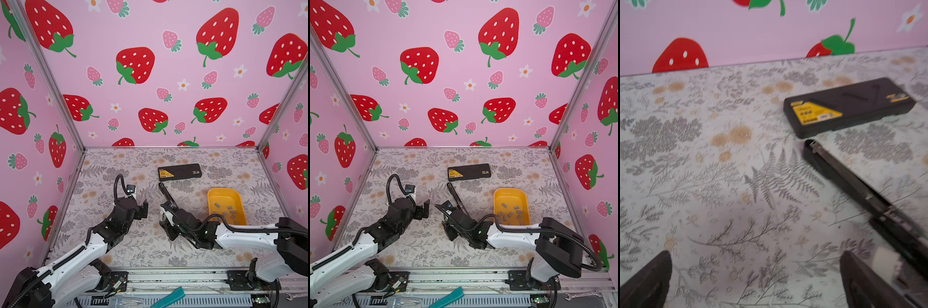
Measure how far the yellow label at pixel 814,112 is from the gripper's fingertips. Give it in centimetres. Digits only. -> 28.7
